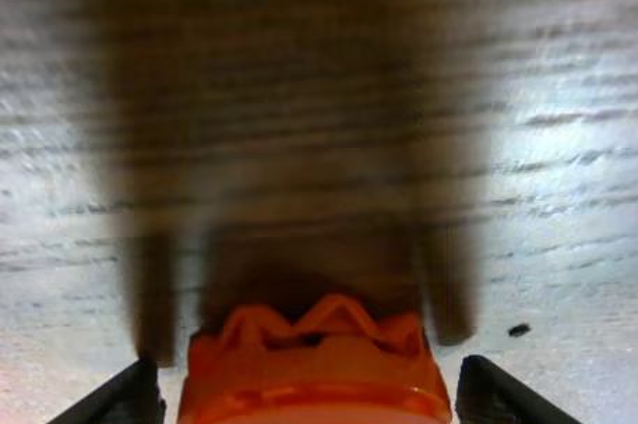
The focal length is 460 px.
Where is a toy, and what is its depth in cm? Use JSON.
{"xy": [313, 375], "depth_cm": 6.6}
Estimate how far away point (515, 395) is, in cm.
7.3
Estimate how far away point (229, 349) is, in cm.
7.3
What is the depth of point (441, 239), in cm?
6.7
